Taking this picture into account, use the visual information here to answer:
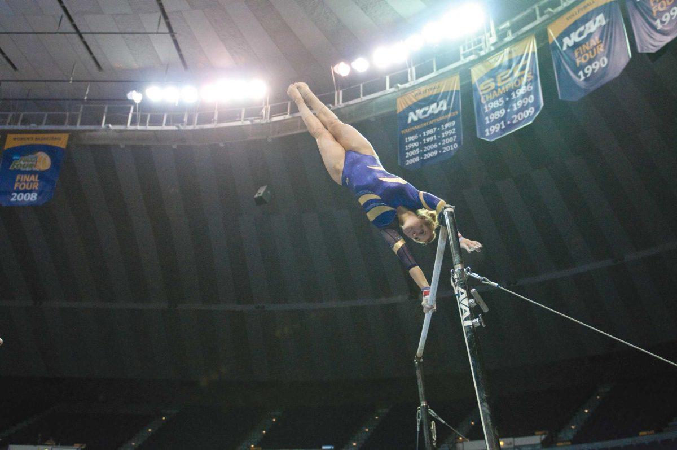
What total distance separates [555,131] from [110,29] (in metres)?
15.8

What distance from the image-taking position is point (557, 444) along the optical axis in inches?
587

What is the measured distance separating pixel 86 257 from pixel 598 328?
57.3 ft

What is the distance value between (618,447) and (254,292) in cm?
1208

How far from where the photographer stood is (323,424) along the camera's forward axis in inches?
712

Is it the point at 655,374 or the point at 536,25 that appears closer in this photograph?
the point at 536,25

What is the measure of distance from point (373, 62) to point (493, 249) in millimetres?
7921

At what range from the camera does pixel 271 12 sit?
690 inches

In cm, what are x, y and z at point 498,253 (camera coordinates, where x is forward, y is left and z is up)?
(1544, -499, -88)

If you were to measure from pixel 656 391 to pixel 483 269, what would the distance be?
6.47 m

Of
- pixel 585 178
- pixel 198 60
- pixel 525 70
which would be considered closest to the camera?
pixel 525 70

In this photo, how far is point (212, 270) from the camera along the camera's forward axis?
58.2ft

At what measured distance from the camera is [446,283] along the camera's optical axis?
1662cm

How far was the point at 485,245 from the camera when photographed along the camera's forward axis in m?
15.4

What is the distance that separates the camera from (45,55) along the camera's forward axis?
754 inches

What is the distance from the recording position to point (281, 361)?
18.7m

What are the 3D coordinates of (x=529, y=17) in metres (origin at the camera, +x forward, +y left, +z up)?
(16.23, -6.27, 6.80)

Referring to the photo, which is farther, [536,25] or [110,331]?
[110,331]

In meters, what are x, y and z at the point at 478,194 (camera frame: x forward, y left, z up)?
(14.88, -4.20, 0.92)

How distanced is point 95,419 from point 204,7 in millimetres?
16220

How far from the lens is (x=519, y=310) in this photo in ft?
53.1

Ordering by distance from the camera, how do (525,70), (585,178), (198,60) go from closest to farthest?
1. (525,70)
2. (585,178)
3. (198,60)
